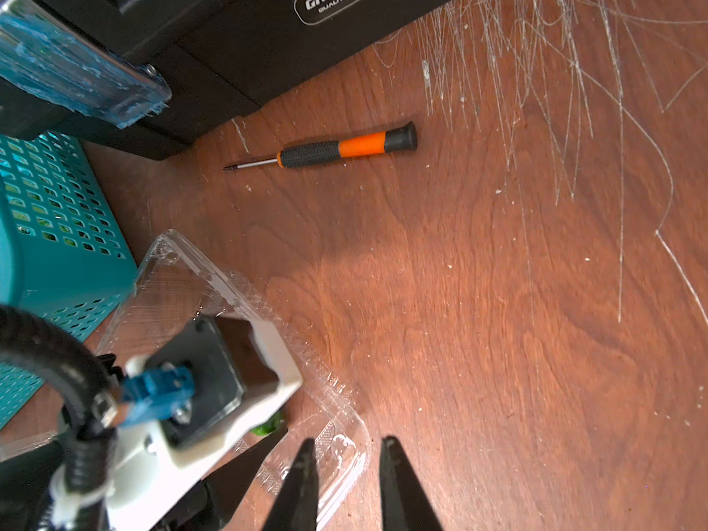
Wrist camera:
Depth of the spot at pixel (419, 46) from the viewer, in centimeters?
Roughly 20.7 cm.
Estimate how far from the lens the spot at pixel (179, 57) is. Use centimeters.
Roughly 18.0 cm.
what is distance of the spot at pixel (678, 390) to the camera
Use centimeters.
Roughly 15.7 cm.
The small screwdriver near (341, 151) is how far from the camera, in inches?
Roughly 8.4 in.
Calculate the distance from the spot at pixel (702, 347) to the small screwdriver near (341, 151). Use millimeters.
Roughly 209 mm.
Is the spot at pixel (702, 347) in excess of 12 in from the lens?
No.
